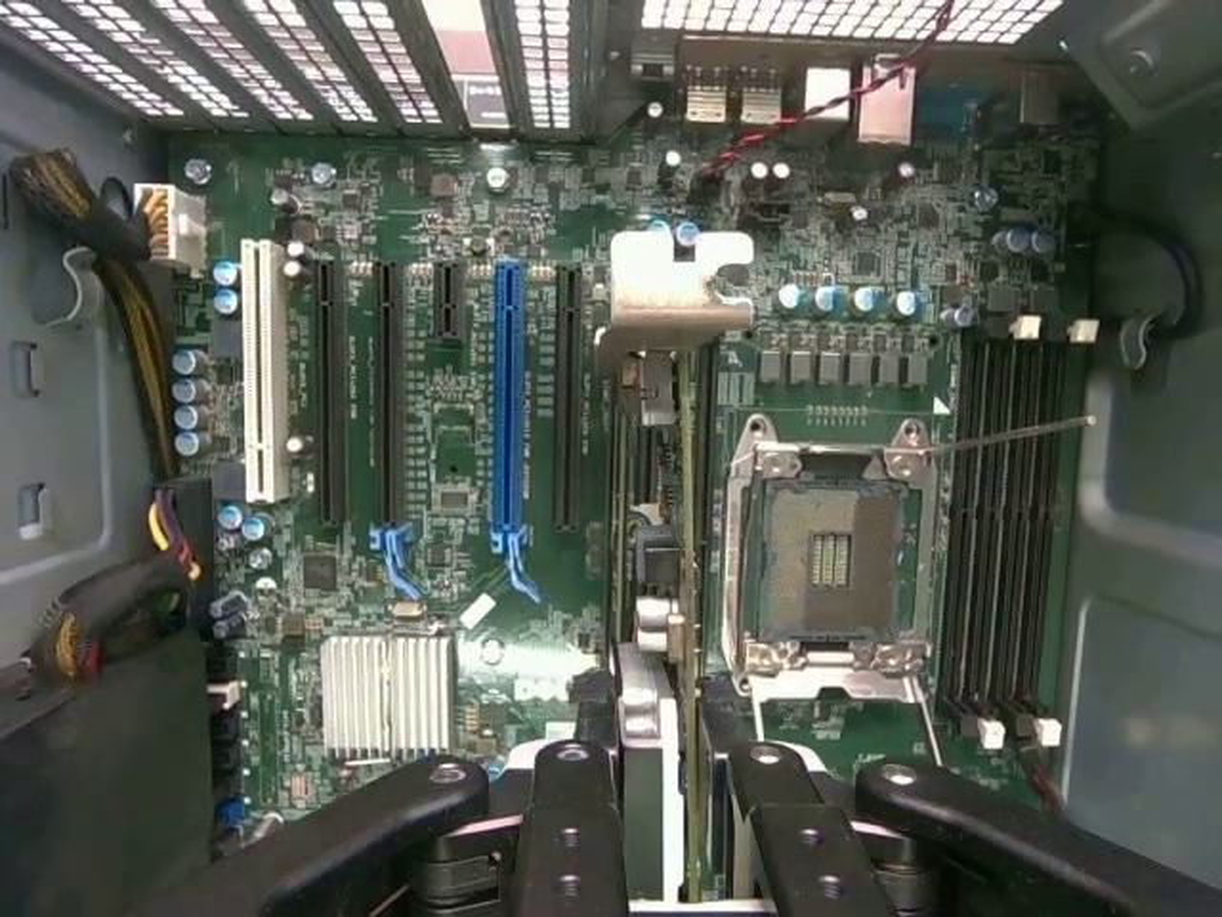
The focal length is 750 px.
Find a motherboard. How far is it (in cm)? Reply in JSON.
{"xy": [482, 482], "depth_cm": 26.4}
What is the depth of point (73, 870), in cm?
18.3
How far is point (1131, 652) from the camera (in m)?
0.25
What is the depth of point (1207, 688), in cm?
21.9
